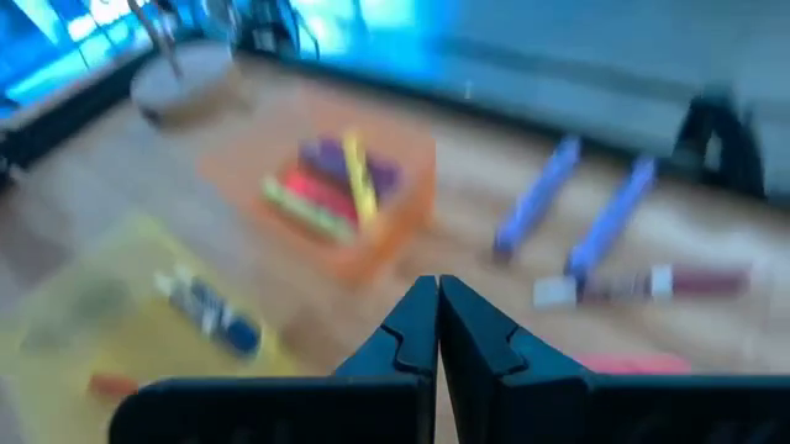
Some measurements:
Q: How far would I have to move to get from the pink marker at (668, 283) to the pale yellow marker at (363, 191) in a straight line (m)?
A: 0.232 m
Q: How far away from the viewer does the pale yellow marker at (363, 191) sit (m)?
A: 0.330 m
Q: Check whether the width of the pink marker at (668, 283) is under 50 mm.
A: yes
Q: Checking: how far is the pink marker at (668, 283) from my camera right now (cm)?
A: 27.4 cm
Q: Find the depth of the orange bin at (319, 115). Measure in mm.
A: 400 mm
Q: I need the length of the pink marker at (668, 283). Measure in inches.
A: 5.5 in
